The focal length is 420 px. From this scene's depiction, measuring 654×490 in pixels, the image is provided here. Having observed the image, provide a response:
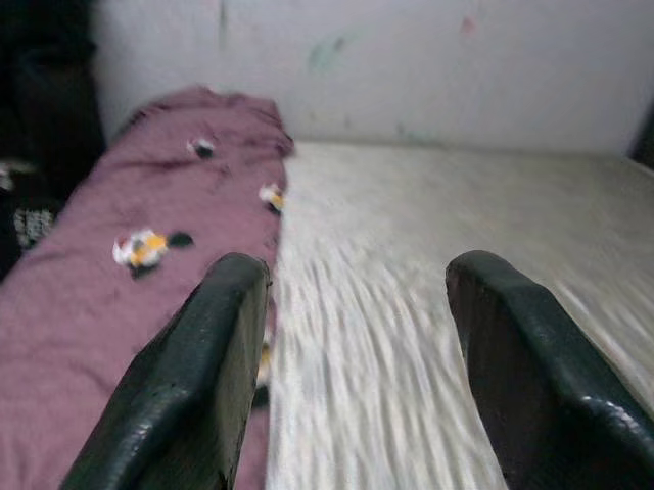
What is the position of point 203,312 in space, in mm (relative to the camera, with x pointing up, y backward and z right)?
(-12, -69, -20)

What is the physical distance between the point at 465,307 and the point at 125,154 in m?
1.087

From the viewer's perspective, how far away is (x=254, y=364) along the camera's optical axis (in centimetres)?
9.0

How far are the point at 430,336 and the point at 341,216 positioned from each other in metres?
0.385

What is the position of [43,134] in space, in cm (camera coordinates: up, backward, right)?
(25.9, -100.6, -68.4)

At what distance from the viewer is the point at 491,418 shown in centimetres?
8.0

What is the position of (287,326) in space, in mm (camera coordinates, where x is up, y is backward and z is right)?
(-131, -640, -59)

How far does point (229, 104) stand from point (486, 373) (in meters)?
1.276

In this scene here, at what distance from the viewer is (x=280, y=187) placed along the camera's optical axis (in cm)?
101.4

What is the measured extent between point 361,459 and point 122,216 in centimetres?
65.3

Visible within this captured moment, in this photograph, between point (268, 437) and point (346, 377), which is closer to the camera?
point (268, 437)

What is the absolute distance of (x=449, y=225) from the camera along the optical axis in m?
0.952

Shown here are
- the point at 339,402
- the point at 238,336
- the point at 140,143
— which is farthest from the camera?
the point at 140,143

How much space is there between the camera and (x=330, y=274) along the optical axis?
2.496ft

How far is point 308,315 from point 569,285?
0.512 meters

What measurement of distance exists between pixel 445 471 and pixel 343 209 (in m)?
0.616

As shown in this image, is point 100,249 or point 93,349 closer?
point 93,349

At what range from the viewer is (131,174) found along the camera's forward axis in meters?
0.970

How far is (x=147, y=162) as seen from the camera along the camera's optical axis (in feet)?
3.280

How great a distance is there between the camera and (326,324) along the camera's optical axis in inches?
25.65

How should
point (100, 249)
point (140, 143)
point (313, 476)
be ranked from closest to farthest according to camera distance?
point (313, 476), point (100, 249), point (140, 143)

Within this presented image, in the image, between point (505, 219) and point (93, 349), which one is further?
point (505, 219)

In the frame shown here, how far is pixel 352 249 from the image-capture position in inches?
32.89
